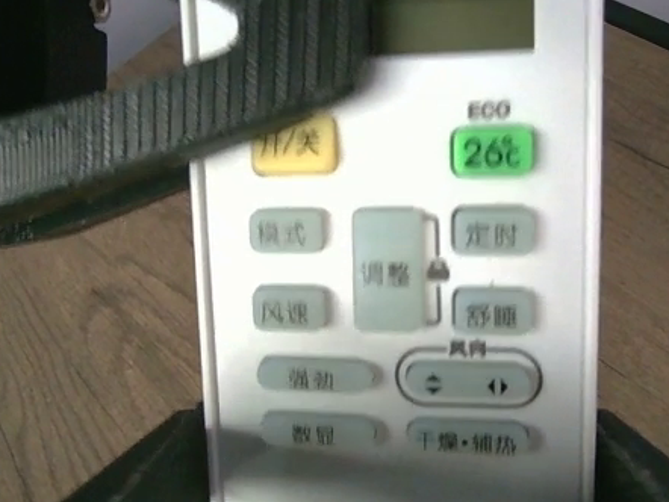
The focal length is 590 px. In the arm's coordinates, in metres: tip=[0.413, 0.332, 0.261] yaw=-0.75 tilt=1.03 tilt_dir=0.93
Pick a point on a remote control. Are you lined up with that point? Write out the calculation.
Remote control: at (398, 324)
Where the gripper would land if it went straight down: (420, 445)
Offset right in the picture ~ 0.001 m
Offset up in the picture ~ 0.009 m
Picture right, in the arm's axes = (cos(yaw), sin(yaw)) = (cos(-0.75), sin(-0.75)) = (0.732, -0.682)
Picture up, in the arm's axes = (-sin(yaw), cos(yaw)) = (0.682, 0.732)
Move = offset right * picture right + offset up * picture up = 0.001 * (0.732, -0.682) + 0.009 * (0.682, 0.732) = (0.007, 0.006) m
Goal = tip + move = (0.413, 0.332) + (0.007, 0.006) = (0.420, 0.338) m
Distance to move = sqrt(0.007**2 + 0.006**2) = 0.009 m
Lined up (within 0.02 m)? 0.009 < 0.02, so yes
